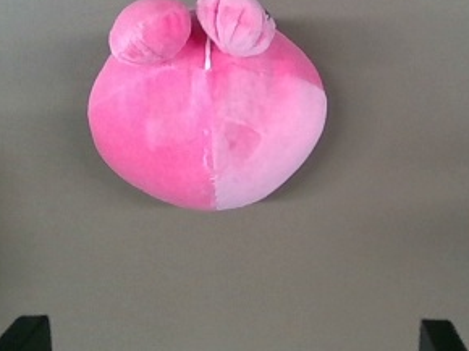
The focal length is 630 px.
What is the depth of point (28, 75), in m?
0.576
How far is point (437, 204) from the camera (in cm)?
59.8
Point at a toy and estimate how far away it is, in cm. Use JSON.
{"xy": [211, 107], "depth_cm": 44.3}
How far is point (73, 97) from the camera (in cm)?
58.0
